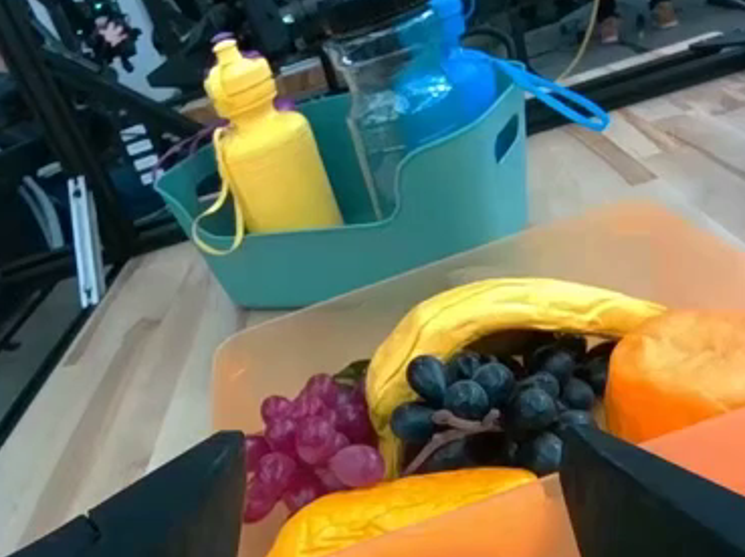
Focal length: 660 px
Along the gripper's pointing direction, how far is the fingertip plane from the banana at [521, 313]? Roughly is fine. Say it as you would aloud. Nineteen centimetres.
